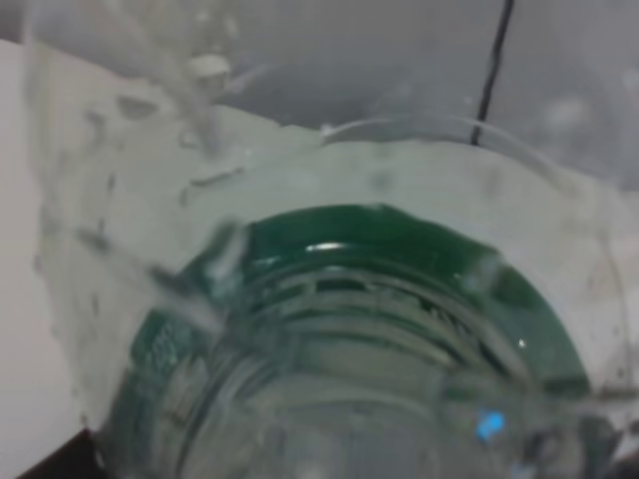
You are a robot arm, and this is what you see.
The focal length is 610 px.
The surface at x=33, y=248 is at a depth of 20 centimeters.
